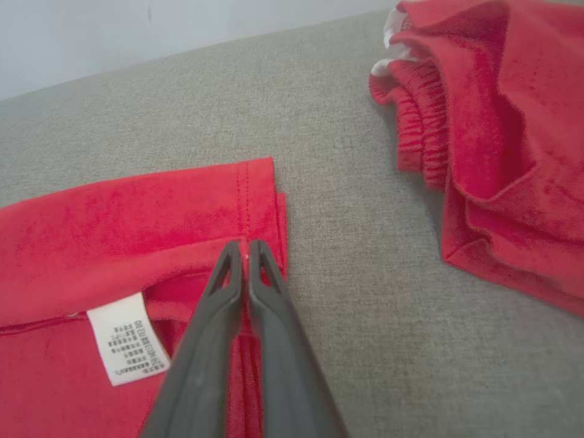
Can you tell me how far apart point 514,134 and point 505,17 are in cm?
4.2

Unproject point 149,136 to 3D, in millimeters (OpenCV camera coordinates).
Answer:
(-96, -56, 196)

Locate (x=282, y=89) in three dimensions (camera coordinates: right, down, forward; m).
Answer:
(-0.007, -0.086, 0.206)

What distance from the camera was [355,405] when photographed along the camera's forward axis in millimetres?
96

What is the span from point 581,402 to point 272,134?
16.7 cm

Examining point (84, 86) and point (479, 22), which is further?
point (84, 86)

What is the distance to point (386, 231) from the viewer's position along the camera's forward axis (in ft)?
0.428

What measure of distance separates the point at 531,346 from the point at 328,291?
0.067 m

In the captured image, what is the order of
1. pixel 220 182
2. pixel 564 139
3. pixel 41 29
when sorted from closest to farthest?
pixel 564 139, pixel 220 182, pixel 41 29

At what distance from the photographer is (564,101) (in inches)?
3.86

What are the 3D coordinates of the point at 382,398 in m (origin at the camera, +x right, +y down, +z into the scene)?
(0.030, 0.058, 0.097)

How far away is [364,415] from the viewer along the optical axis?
0.309 feet

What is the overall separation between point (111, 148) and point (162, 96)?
0.206ft

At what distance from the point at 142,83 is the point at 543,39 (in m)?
0.267

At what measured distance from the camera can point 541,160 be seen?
0.290 ft

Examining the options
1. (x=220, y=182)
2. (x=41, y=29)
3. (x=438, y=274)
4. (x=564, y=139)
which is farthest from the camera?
(x=41, y=29)

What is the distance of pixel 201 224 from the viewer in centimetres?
13.1

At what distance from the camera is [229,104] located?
20.5cm

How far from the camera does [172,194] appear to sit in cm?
13.8

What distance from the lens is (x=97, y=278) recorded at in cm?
11.4

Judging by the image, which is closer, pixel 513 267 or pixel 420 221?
pixel 513 267

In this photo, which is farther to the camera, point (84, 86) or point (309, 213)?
point (84, 86)

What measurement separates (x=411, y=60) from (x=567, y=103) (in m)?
0.068
